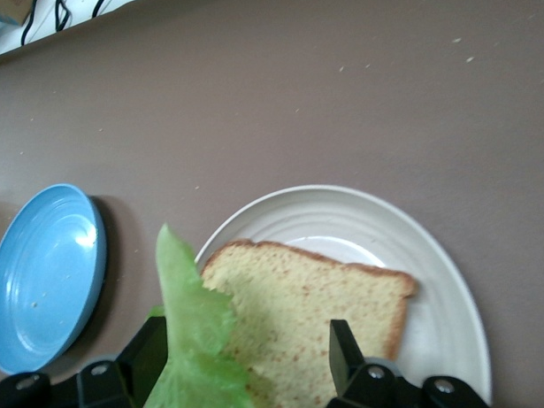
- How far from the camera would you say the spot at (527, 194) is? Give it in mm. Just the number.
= 191
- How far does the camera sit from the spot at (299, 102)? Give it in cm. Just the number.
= 28.9
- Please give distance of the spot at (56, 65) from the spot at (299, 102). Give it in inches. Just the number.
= 18.9
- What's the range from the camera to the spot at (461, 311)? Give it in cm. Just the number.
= 17.1
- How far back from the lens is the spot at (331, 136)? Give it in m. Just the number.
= 0.264
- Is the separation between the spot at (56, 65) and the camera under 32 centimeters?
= no
